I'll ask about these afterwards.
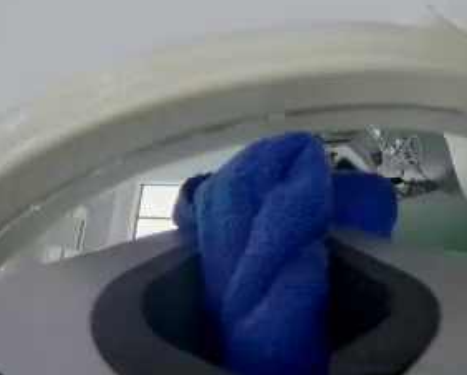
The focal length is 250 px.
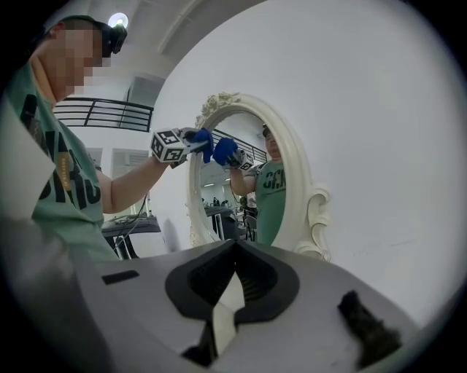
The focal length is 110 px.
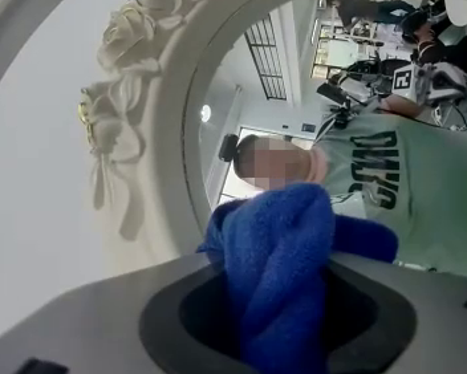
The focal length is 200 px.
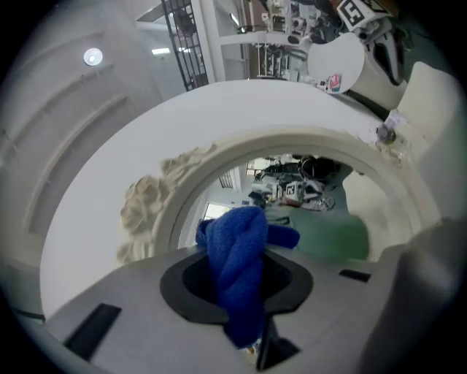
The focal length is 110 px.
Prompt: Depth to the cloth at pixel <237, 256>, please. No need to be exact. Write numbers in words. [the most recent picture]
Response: Seven centimetres

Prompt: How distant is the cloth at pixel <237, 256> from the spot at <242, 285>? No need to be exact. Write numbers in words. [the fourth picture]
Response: Two centimetres

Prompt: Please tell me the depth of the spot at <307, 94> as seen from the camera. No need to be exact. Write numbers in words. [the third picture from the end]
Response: Nineteen centimetres

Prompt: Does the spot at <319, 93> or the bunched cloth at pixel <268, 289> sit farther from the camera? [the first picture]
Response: The spot at <319, 93>

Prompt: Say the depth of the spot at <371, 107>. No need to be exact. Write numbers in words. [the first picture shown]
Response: Fourteen centimetres

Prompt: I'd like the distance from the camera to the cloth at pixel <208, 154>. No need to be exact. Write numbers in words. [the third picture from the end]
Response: Forty-one centimetres

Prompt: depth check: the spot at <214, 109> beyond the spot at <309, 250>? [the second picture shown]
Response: Yes

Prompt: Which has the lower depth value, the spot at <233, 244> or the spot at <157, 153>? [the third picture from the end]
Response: The spot at <233, 244>

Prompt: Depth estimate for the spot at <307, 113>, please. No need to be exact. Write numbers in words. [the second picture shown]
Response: Twenty centimetres

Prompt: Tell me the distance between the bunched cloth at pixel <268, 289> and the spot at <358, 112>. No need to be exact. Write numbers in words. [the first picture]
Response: Twelve centimetres

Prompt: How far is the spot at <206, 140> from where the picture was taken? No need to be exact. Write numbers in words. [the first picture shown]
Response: Fifteen centimetres

